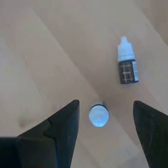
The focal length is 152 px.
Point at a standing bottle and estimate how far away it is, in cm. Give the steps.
Location: (98, 115)
Edge pixels: (99, 104), (99, 126)
Size in the image = 126 - 104 = 22 px
Real size ≈ 2.0 cm
Distance = focal length * real size / size in the image = 152 * 2.0 / 22 = 13.8 cm
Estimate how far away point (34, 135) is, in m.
0.06
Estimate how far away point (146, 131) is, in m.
0.08
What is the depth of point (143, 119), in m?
0.09
